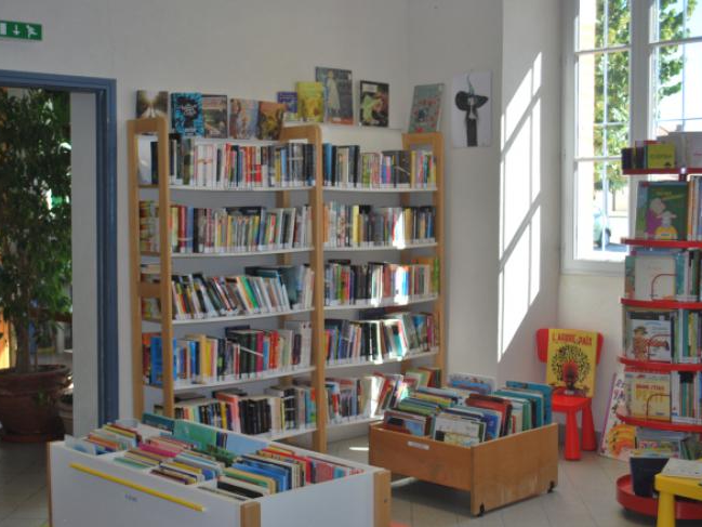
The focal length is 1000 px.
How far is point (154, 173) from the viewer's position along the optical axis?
5.72 m

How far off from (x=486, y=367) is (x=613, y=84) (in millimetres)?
2136

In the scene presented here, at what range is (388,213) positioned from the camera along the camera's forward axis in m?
6.72

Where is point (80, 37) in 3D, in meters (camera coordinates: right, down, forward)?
(-1.52, -1.27, 5.64)

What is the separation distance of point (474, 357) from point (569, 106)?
191 centimetres

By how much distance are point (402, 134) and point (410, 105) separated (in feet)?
0.77

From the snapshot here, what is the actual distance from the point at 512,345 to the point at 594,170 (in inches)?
54.1

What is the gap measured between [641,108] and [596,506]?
2702mm

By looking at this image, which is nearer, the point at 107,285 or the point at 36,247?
the point at 107,285

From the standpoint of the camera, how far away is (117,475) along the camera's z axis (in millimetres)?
4072

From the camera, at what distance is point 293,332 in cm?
630

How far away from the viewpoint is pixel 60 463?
173 inches

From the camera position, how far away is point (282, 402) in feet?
20.4

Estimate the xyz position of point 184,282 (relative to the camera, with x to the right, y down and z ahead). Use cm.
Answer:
(-95, 11, 574)

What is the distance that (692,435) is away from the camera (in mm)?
5528

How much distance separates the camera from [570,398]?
6749mm

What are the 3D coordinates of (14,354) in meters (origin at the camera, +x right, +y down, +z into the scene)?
(-2.90, 0.78, 8.63)

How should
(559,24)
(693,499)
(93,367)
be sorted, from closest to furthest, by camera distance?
(693,499)
(93,367)
(559,24)

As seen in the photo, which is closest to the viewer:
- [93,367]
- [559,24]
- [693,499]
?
[693,499]

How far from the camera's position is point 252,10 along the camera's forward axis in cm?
645

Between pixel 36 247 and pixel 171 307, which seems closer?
pixel 171 307

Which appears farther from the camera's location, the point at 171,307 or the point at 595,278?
the point at 595,278

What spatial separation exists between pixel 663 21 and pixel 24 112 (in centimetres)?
441
